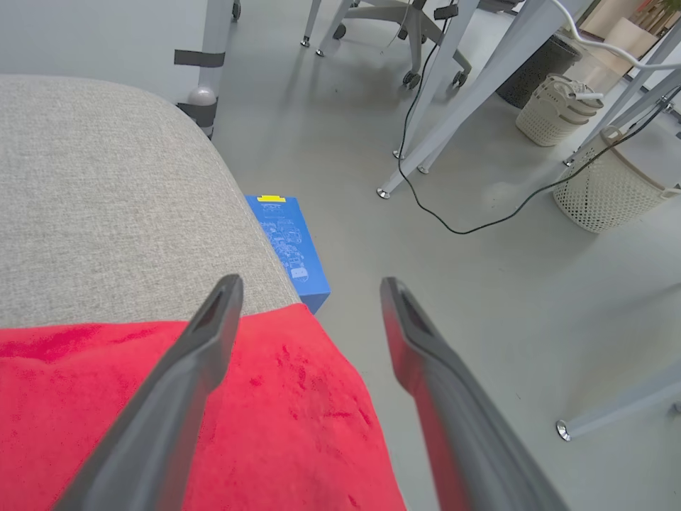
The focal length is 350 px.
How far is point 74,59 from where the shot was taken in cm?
37.8

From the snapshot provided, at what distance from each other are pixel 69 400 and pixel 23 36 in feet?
1.429

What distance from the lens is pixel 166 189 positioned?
242 mm

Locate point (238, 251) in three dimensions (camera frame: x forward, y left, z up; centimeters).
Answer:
(24.1, 7.2, 0.3)

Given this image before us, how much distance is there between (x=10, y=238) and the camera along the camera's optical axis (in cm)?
16.2

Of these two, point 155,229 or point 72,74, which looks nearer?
point 155,229

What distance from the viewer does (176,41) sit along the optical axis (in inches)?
17.01

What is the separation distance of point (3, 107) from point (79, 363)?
0.210 m

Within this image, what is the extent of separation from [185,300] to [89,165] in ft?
0.398

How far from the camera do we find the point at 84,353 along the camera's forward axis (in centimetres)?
14.5

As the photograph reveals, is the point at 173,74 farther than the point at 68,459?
Yes

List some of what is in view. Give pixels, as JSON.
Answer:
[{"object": "white basket", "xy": [616, 187]}, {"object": "pale floor", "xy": [484, 284]}, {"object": "blue box", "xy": [289, 245]}]

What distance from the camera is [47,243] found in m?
0.171

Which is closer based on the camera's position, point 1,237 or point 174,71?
point 1,237

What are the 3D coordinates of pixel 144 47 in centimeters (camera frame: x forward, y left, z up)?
(41.6, 25.1, 26.9)

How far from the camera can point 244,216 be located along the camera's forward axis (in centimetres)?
26.9

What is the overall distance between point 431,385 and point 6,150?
10.78 inches

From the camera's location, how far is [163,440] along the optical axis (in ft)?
0.192
